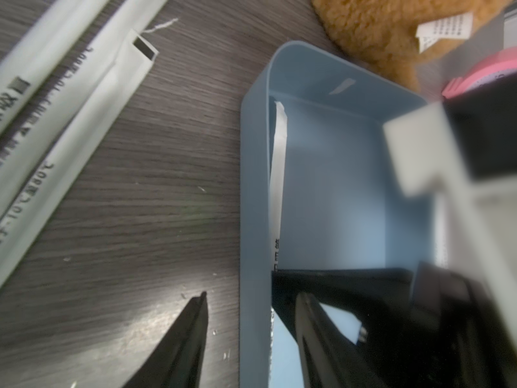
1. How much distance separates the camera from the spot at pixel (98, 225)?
9.9 centimetres
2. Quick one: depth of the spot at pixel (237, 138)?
13.9 centimetres
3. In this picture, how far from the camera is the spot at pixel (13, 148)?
7.9 centimetres
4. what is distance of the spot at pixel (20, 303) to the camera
8.5 centimetres
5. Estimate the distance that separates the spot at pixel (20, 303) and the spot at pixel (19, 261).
1.6 centimetres
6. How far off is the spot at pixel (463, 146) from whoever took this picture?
7.2 centimetres
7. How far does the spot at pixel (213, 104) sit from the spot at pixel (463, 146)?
11.4 centimetres
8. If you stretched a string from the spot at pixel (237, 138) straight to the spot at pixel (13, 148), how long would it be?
10.3 centimetres
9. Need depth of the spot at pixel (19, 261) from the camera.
8.4 centimetres
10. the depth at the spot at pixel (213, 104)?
12.9 centimetres
